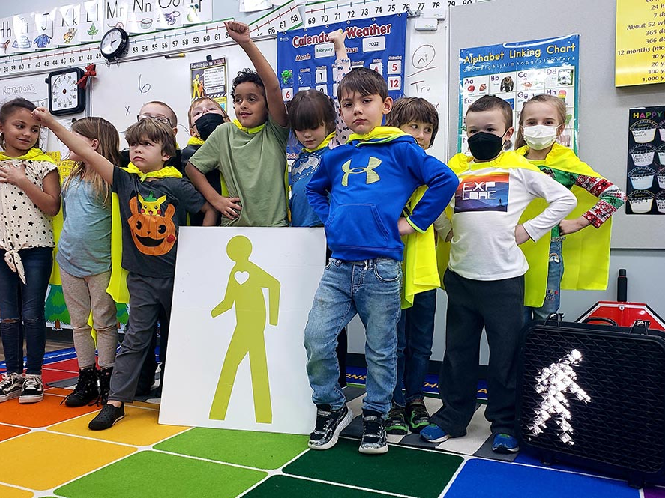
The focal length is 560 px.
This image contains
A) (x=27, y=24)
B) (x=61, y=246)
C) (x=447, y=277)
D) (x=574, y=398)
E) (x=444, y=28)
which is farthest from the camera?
(x=27, y=24)

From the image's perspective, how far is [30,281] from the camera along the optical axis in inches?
91.2

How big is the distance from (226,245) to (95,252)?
1.88 ft

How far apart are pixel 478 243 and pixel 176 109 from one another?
93.5 inches

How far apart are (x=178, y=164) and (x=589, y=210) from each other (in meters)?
1.49

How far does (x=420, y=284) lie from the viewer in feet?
5.65

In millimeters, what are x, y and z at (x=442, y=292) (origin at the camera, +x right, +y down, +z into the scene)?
(561, 221, 2853)

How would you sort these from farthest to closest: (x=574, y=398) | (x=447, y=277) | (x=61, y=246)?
(x=61, y=246), (x=447, y=277), (x=574, y=398)

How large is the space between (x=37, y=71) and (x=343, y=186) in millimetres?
3166

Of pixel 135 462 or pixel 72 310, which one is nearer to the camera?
pixel 135 462

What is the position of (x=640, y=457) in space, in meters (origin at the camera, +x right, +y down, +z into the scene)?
(0.79, 0.54, 1.44)

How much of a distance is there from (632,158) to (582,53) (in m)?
0.52

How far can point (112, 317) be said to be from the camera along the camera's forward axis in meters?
2.22

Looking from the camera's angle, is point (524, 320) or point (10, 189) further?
point (10, 189)

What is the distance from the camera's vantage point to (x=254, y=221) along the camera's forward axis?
2008 mm

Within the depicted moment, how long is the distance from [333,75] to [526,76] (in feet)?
3.21

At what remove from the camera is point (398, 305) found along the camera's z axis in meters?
1.69

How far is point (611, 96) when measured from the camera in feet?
8.12

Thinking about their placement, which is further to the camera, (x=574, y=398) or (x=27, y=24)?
(x=27, y=24)

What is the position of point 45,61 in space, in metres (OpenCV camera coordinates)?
(-1.97, -1.29, 3.87)

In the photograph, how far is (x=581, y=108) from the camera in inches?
99.3

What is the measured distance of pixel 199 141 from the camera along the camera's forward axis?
2.19 meters

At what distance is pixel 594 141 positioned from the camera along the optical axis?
2515mm
